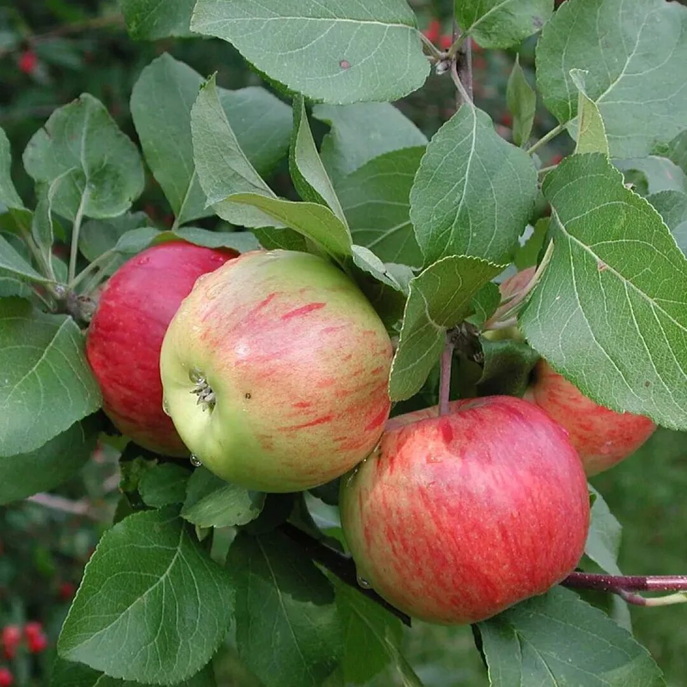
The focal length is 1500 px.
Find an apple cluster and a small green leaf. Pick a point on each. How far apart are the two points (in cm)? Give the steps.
Apple cluster: pixel (329, 410), depth ≈ 44.3 cm
Small green leaf: pixel (471, 191), depth ≈ 45.8 cm
Gap in the image plane ≈ 7.9 cm
Depth gap = 45.8 - 44.3 = 1.5 cm
Total distance = sqrt(gap in the image plane^2 + depth gap^2) = sqrt(7.9^2 + 1.5^2) = 8.0 cm
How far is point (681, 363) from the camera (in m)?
0.426
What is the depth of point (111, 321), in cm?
50.8
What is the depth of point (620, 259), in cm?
43.6
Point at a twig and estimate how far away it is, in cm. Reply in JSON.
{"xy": [337, 565], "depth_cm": 53.0}
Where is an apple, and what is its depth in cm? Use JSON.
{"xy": [467, 509], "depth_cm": 45.2}
